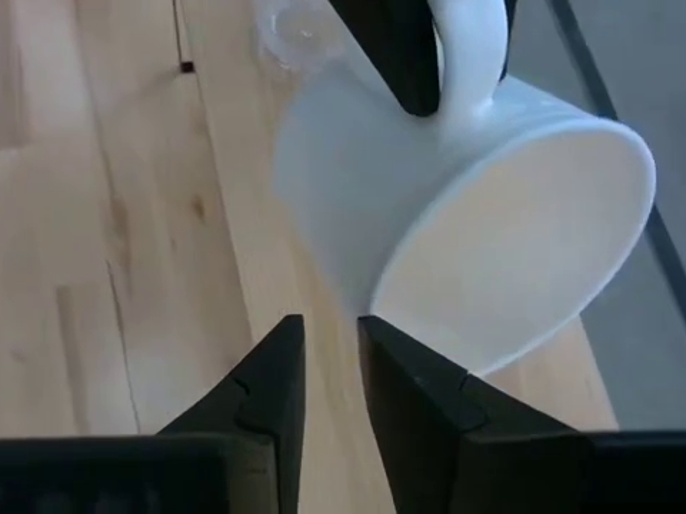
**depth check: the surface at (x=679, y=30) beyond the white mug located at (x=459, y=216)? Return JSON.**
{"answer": true}

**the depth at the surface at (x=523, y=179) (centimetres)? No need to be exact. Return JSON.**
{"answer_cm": 11}

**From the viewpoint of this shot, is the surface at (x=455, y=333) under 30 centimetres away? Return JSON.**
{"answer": true}

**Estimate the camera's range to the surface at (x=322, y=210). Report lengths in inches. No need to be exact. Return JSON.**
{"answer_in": 4}

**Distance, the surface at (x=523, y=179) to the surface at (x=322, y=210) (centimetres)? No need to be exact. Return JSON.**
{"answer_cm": 5}

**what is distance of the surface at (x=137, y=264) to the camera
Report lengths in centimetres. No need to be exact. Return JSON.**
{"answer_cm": 38}

